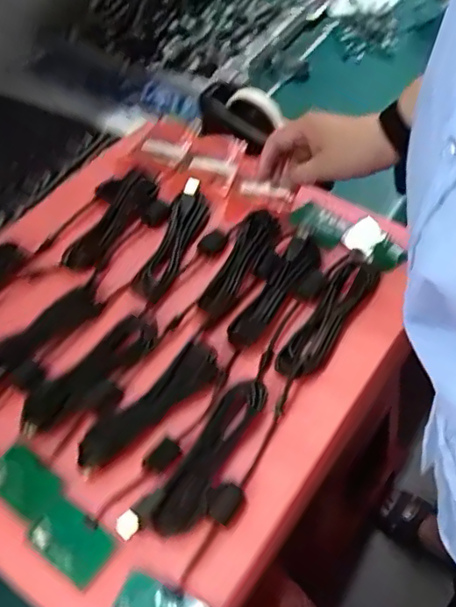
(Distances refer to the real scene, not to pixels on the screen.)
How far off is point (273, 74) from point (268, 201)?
46.5 centimetres

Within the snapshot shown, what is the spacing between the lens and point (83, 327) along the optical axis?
564 millimetres

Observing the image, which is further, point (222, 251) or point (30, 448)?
point (222, 251)

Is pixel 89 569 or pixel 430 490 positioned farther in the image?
pixel 430 490

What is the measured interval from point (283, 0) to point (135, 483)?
90.4cm

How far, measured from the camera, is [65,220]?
652mm

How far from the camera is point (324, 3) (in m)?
1.072

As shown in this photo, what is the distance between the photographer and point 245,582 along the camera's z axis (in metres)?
0.429

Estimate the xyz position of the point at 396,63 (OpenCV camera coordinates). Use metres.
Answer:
(0.292, -0.413, 0.994)

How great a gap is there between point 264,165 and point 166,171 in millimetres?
157

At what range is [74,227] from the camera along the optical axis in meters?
0.650

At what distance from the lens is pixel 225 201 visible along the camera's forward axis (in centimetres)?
65.7

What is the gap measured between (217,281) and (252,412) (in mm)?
150

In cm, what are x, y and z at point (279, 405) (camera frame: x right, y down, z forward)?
(4.4, 8.8, 49.0)

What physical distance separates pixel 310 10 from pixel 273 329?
770mm

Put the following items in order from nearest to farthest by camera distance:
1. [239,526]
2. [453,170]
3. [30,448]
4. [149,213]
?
1. [453,170]
2. [239,526]
3. [30,448]
4. [149,213]

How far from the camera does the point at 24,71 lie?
105.3 cm

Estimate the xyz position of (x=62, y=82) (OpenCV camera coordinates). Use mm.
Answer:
(-287, -384, 1025)

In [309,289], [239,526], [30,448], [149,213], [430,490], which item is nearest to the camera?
[239,526]

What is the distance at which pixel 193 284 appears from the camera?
1.939 ft

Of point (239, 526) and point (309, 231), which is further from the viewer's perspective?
point (309, 231)

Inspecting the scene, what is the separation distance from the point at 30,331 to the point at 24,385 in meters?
0.053

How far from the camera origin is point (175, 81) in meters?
0.957
